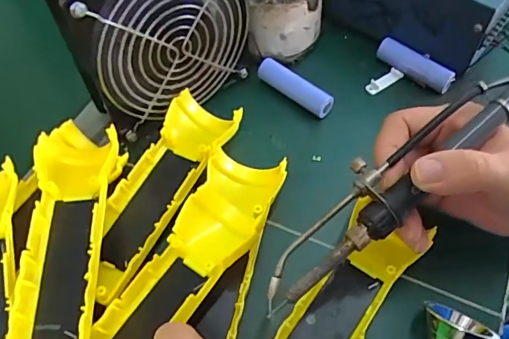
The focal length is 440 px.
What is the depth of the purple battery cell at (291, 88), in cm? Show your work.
Endpoints: (260, 64), (330, 111)
Actual size ≈ 6.8 cm
Apparent size = √((330 − 260)² + (111 − 64)²) = 84 px
Distance = focal length × actual size / apparent size = 440 × 6.8 / 84 = 35.6 cm
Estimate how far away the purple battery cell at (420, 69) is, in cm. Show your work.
Endpoints: (379, 45), (450, 85)
Actual size ≈ 6.8 cm
Apparent size = √((450 − 379)² + (85 − 45)²) = 81 px
Distance = focal length × actual size / apparent size = 440 × 6.8 / 81 = 36.9 cm
